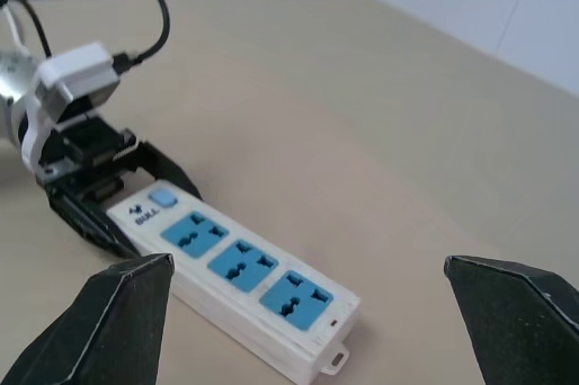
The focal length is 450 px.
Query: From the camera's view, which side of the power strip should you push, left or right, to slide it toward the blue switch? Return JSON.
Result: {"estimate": "right"}
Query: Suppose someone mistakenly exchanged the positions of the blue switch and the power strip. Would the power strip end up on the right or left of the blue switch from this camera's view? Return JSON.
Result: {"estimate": "left"}
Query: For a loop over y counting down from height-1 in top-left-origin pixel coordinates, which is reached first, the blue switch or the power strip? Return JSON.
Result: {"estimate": "the power strip"}
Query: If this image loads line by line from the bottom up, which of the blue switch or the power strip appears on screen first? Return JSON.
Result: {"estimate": "the power strip"}
